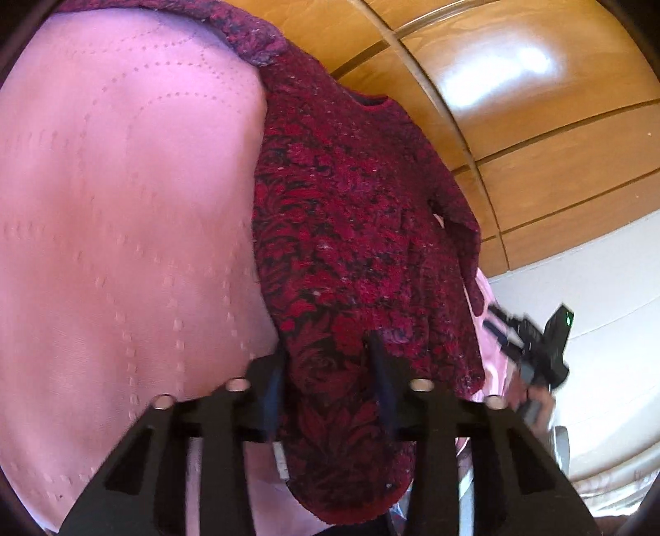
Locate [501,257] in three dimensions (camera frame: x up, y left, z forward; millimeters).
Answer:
(87, -779, 961)

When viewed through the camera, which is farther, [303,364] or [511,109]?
[511,109]

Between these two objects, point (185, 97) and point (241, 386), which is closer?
point (241, 386)

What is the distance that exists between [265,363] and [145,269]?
0.196ft

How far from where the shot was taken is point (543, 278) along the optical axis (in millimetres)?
939

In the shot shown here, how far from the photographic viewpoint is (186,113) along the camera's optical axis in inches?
4.07

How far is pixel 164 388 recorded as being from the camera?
71 millimetres

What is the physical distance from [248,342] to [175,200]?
0.07 metres

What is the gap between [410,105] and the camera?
0.45 m

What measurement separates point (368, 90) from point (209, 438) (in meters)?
0.58

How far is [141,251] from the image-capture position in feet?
0.26

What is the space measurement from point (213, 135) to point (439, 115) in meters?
0.56

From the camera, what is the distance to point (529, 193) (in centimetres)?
61.4

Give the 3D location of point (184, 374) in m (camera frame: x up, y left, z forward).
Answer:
(-0.036, 0.054, 0.079)

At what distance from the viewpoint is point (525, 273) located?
1017 mm

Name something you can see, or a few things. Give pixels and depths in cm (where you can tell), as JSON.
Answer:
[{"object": "dark red knitted sweater", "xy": [355, 231]}, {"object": "wooden panelling", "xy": [549, 124]}, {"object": "pink quilted bedcover", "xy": [124, 227], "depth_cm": 7.5}]

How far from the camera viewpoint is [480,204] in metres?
0.70

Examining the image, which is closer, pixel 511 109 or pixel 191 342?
pixel 191 342
